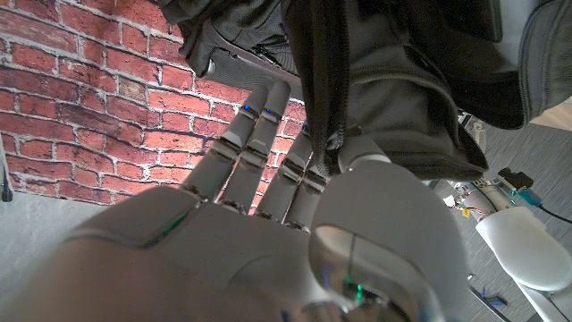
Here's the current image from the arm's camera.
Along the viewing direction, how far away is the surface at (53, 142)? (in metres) The depth is 0.696 metres.
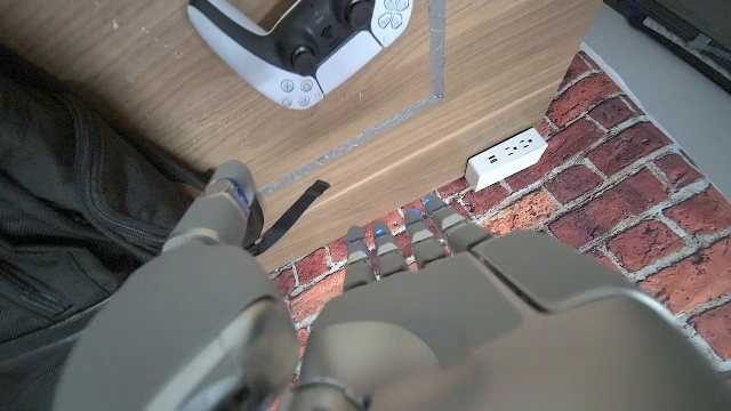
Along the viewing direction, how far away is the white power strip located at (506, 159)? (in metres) The depth is 0.508 metres.
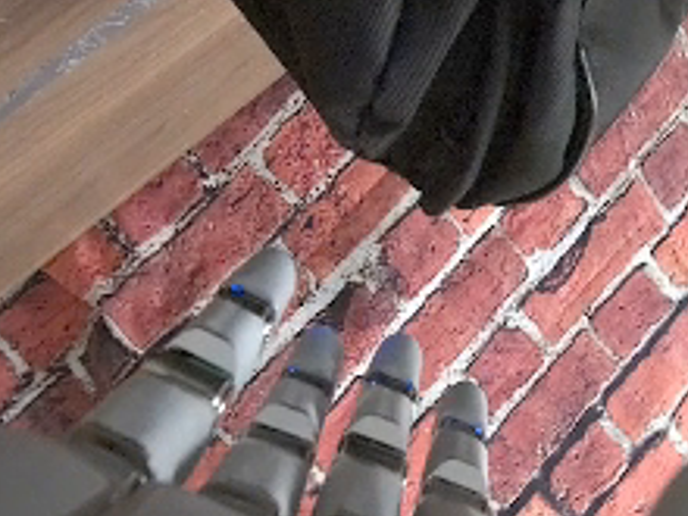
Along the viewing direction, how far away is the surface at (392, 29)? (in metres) The depth is 0.225 metres.
